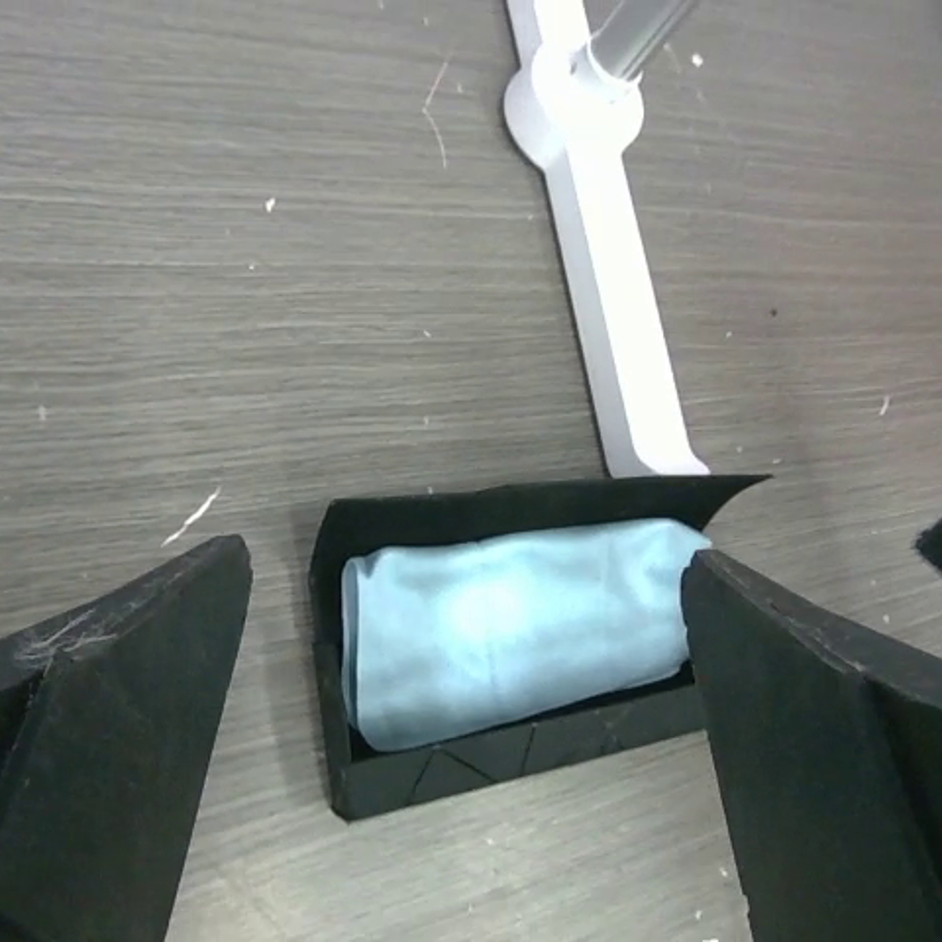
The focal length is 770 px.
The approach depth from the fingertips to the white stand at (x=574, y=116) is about 23.8cm.
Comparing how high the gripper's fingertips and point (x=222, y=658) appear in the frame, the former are higher.
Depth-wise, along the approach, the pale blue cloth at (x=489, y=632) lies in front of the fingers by 4.4cm.
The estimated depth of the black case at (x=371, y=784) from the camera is 21.9cm.
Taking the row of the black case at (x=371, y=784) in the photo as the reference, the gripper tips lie above it.
